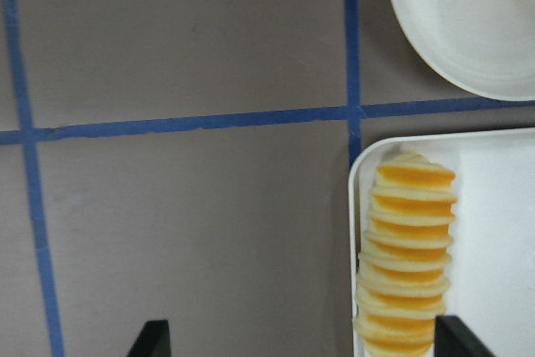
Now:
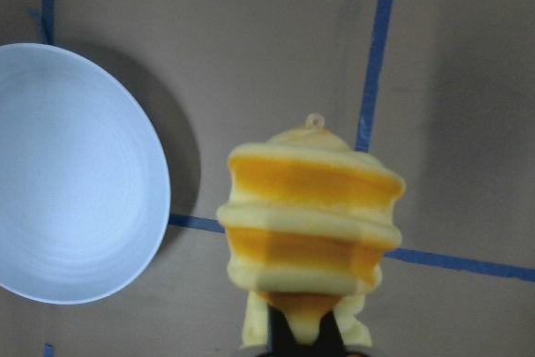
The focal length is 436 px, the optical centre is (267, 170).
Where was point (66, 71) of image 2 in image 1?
out of view
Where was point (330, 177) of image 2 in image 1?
out of view
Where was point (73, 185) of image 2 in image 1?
out of view
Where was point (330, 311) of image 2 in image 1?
on the gripper
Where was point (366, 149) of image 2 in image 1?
[17, 26]
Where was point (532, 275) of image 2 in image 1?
[216, 123]
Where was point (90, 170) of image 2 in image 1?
out of view
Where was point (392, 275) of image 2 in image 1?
[83, 156]
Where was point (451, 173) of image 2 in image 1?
[107, 35]
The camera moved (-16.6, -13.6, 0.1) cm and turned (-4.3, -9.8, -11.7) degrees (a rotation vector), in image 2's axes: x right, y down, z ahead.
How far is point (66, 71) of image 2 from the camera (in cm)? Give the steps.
Same point in image 1: out of view, so can't triangulate
Depth ≈ 32.6 cm
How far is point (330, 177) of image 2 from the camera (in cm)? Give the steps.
Same point in image 1: out of view, so can't triangulate
Depth ≈ 14.8 cm
